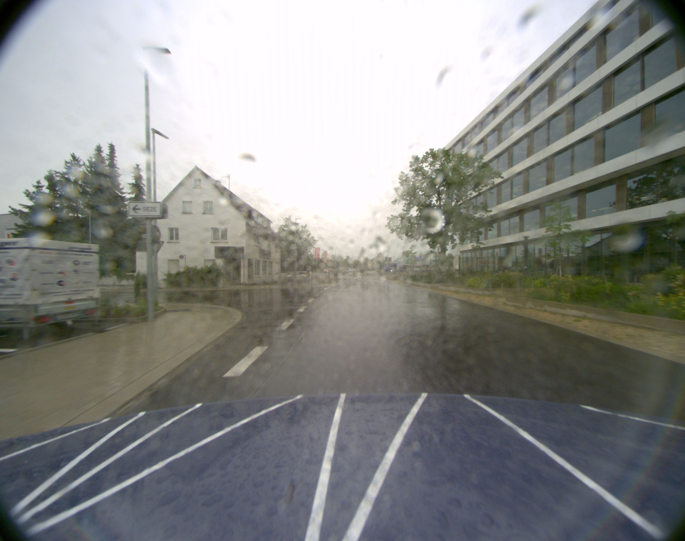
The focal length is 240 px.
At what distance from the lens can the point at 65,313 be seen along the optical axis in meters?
5.67

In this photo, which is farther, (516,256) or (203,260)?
(516,256)

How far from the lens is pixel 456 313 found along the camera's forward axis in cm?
933

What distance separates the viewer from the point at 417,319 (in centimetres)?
820

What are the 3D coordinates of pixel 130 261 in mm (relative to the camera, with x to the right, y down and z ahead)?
(-23122, -1210, 26068)

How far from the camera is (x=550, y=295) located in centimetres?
959

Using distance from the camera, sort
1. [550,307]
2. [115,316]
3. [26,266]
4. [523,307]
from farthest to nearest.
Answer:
[523,307]
[550,307]
[115,316]
[26,266]

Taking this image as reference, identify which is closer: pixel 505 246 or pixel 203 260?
pixel 203 260

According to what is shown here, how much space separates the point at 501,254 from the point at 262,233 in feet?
115

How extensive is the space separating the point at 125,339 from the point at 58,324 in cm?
133

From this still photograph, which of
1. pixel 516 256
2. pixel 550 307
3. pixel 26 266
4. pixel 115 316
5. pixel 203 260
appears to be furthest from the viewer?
pixel 516 256

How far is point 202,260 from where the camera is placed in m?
24.0

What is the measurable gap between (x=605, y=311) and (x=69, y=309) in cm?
1409

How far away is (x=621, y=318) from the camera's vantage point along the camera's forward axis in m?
7.15

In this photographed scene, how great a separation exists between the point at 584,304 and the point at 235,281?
26.3 metres

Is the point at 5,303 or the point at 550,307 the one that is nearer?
the point at 5,303

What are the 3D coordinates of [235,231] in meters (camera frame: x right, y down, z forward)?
(-10.86, -4.15, 24.00)

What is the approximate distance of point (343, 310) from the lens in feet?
33.8

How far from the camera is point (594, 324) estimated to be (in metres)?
6.78

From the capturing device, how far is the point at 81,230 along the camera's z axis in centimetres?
2702

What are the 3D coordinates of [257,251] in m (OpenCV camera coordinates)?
(-9.82, -2.47, 27.29)

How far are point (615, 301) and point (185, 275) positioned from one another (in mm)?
28696

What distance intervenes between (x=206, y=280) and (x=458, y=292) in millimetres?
22379
